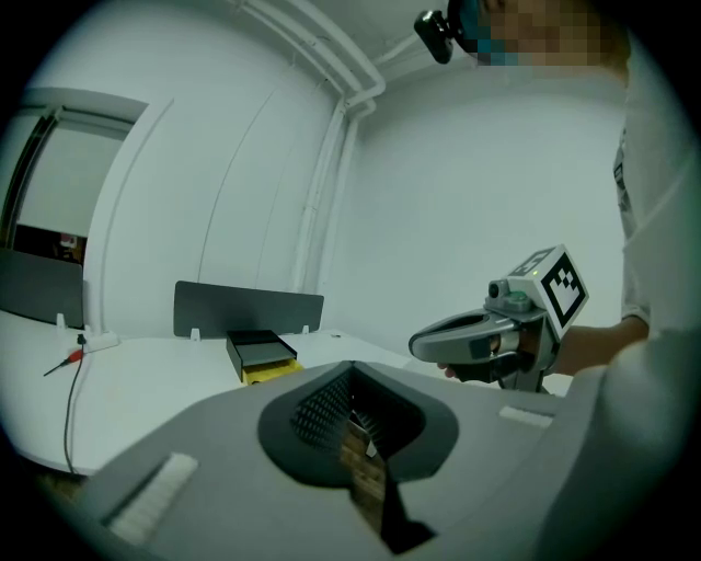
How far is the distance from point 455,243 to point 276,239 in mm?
1036

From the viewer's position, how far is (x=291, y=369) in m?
0.535

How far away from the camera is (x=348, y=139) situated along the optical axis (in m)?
1.226

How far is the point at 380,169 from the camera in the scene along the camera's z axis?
1.226 m

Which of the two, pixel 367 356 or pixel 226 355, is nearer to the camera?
pixel 226 355

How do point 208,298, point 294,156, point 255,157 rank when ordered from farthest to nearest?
1. point 294,156
2. point 255,157
3. point 208,298

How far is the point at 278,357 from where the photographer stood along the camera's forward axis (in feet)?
1.664

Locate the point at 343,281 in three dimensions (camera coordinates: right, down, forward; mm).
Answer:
(-57, 5, 1242)

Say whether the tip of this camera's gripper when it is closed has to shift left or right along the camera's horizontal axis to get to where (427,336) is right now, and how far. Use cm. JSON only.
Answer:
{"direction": "right", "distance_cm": 6.7}

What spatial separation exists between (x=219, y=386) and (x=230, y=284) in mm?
539

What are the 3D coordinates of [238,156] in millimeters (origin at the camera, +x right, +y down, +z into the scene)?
(-600, -664, 654)

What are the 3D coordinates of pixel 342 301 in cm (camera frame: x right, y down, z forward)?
(-6.4, 16.2, 122.7)

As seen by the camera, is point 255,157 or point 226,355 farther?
point 255,157

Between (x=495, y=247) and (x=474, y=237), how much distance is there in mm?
126

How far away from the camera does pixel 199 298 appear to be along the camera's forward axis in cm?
53.7

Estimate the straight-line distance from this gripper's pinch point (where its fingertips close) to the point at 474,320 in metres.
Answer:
0.152

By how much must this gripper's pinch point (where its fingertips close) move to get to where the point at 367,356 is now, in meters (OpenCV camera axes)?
(0.078, 0.343, 0.699)

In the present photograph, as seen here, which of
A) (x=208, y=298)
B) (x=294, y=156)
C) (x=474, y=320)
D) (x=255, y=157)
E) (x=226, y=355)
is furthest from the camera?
(x=294, y=156)

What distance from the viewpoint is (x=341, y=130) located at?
119.8 centimetres

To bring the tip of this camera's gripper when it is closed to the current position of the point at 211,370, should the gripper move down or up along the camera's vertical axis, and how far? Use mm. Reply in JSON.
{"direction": "down", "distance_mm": 233}

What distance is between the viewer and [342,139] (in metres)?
1.224

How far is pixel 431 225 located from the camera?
936 millimetres

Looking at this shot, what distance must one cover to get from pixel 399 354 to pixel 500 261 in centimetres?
76.4

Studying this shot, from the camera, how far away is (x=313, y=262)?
1139 millimetres

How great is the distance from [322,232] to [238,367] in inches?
39.02

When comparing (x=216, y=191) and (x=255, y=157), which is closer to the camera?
(x=216, y=191)

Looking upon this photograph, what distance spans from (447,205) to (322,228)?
2.819ft
